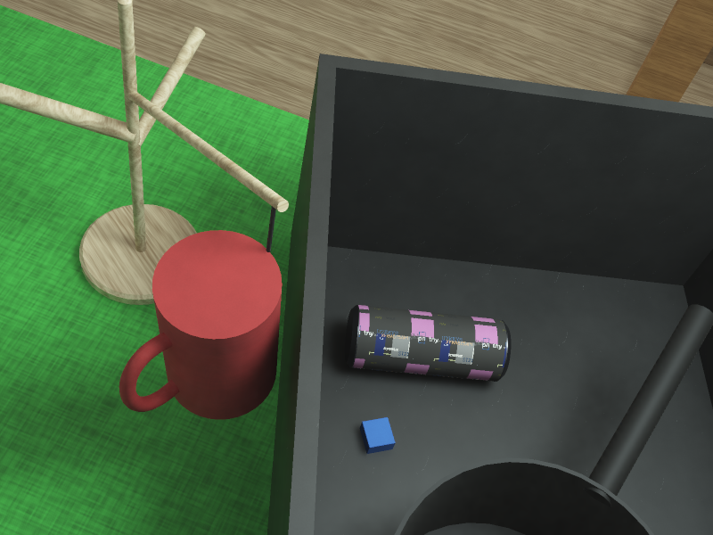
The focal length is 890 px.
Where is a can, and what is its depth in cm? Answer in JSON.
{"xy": [427, 343], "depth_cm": 72.6}
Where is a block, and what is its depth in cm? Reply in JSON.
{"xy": [377, 435], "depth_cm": 71.1}
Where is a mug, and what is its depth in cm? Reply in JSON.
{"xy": [212, 326], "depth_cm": 50.9}
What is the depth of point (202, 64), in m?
2.00
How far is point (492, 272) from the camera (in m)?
0.84
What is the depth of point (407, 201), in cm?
77.5
